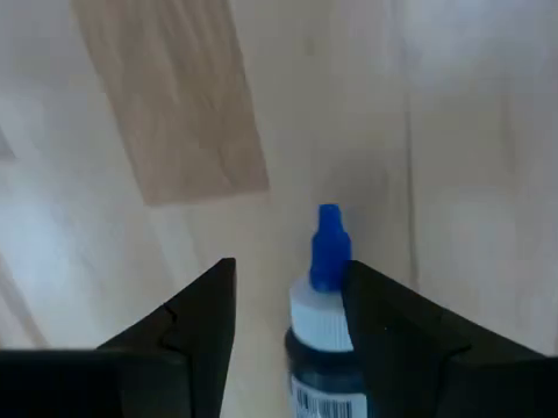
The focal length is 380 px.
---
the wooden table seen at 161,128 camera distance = 12 centimeters.
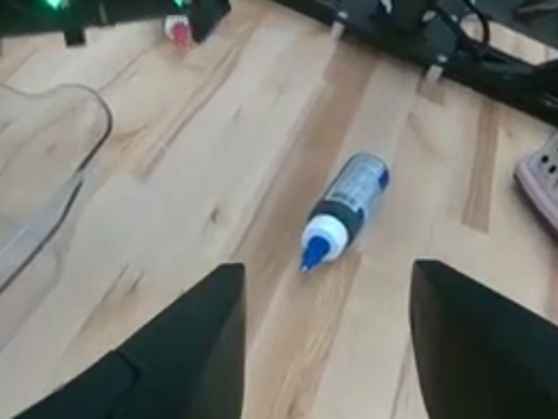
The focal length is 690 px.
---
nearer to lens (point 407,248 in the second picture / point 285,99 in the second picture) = Point 407,248 in the second picture.
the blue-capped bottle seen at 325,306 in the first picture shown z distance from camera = 11 centimeters.
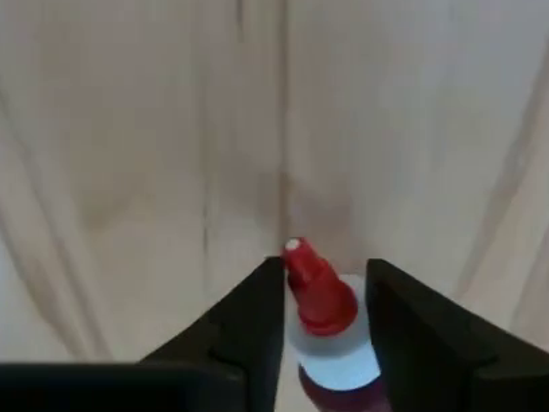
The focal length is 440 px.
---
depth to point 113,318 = 13 centimeters.
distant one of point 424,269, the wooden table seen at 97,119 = Point 424,269.
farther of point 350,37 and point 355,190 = Point 355,190.
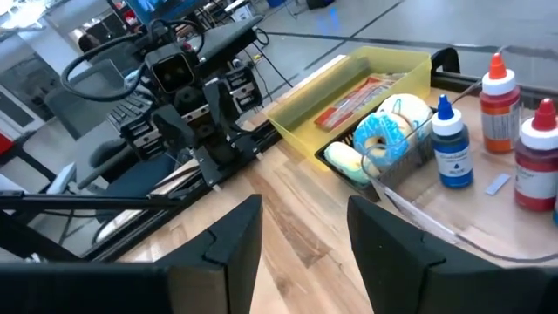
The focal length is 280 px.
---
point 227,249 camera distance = 6 centimeters.
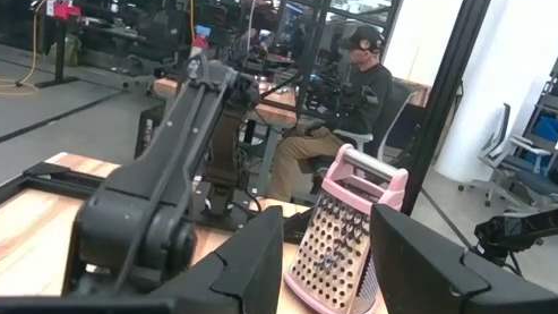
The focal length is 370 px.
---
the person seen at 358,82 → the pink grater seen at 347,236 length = 163 centimeters.
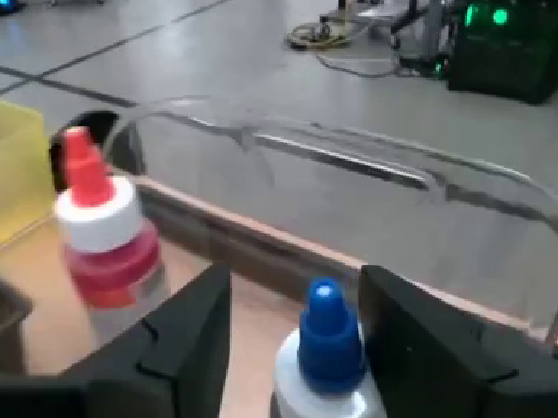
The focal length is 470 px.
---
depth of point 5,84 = 272 centimeters.
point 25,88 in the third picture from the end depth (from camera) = 369 centimeters.
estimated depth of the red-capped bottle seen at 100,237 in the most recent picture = 16 centimeters.
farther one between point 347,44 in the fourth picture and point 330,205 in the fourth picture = Point 347,44 in the fourth picture.
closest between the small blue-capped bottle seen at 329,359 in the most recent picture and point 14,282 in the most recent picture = The small blue-capped bottle seen at 329,359 in the most recent picture.
